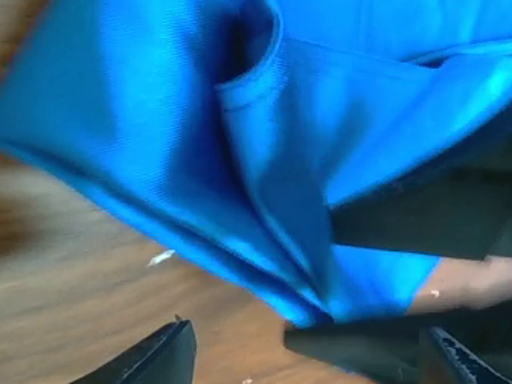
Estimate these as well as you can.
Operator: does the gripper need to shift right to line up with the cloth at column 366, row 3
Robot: yep
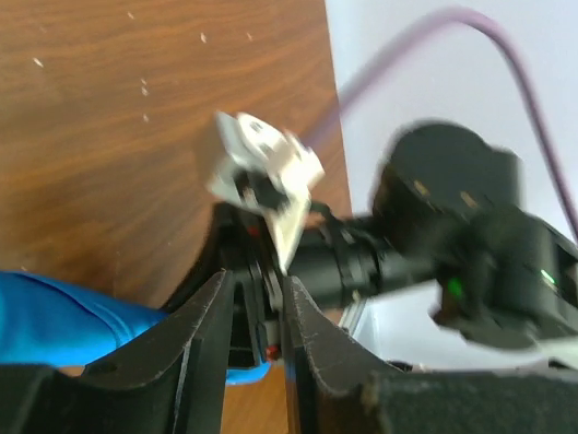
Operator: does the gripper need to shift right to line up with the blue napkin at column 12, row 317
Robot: nope
